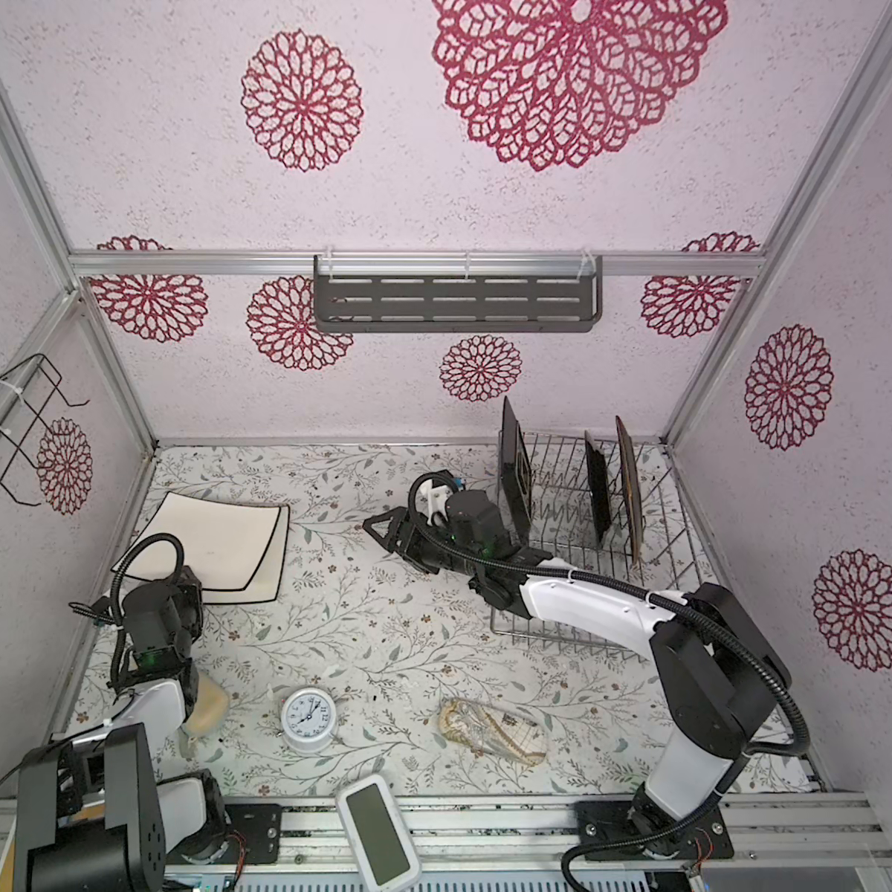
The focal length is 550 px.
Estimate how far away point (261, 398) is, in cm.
118.8
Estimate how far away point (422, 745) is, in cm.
83.7
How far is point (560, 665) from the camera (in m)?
0.916
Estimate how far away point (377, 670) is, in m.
0.911
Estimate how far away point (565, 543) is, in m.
1.044
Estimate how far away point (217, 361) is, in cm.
111.0
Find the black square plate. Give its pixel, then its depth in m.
(515, 473), 0.922 m
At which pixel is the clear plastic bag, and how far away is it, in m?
(487, 733), 0.815 m
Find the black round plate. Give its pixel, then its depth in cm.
(597, 463), 95.3 cm
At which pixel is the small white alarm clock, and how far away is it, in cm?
(309, 719), 82.3 cm
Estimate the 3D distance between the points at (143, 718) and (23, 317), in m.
0.669
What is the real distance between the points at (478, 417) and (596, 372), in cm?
26.2
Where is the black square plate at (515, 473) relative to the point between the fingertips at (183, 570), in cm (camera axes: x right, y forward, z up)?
54.2, 2.8, 15.7
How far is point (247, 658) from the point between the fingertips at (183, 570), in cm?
18.1
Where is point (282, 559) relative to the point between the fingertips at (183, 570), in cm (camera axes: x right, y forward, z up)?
13.3, 13.5, 0.2
